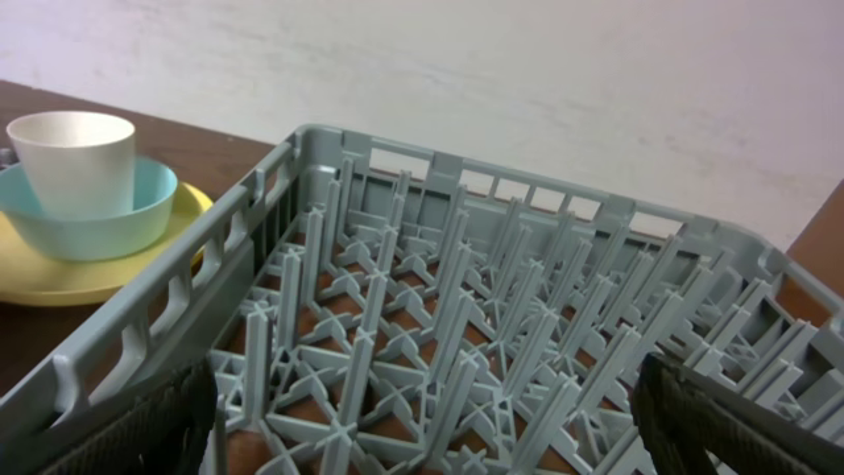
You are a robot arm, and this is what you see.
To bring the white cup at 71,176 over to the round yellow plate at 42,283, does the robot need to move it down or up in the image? Down.
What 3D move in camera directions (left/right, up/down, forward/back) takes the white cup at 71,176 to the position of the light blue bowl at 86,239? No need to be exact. 12 mm right, 46 mm down, 2 mm back.
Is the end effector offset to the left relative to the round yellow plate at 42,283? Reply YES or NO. NO.
